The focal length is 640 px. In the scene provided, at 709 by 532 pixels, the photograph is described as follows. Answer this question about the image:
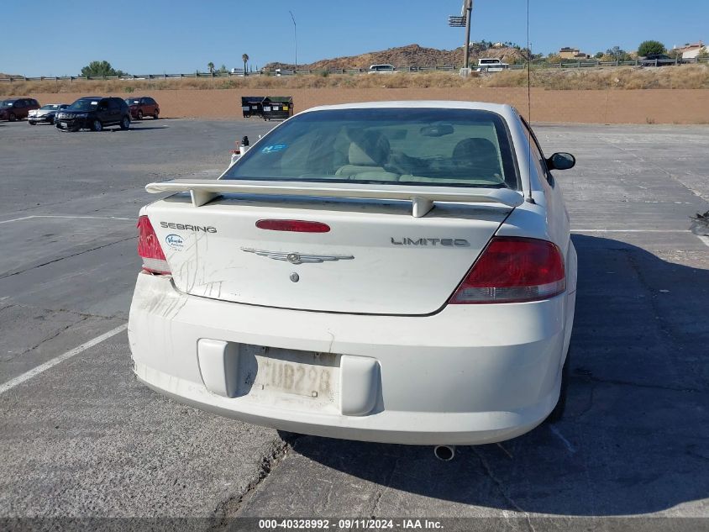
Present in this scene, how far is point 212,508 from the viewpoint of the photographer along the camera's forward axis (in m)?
2.72

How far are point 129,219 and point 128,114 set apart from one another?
28.2 metres

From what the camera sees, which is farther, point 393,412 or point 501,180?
point 501,180

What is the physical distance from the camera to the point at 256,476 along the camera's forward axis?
9.70 ft

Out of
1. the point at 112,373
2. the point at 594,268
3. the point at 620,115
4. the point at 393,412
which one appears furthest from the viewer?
the point at 620,115

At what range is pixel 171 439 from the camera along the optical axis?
326 cm

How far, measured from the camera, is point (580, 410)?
3486 millimetres

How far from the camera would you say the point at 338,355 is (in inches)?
96.9

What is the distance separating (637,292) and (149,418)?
4.10m

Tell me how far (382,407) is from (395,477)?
0.66m

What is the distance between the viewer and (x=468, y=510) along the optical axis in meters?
2.69

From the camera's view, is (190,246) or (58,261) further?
(58,261)

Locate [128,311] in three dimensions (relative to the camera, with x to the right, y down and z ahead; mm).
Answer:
(-1848, 370, 5212)

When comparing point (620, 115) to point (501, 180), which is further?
point (620, 115)

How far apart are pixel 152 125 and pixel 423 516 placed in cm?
3999

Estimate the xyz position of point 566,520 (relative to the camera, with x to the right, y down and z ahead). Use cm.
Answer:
(87, 104, 261)

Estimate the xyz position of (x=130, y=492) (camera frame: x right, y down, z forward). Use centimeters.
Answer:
(-99, 100, 283)

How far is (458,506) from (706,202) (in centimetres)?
908

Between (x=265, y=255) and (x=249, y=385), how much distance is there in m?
0.53

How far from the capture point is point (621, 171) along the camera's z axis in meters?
14.3

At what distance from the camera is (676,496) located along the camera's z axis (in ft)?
8.97

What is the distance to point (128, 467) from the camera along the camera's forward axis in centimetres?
302

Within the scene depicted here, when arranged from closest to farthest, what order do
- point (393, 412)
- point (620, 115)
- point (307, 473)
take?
point (393, 412) < point (307, 473) < point (620, 115)
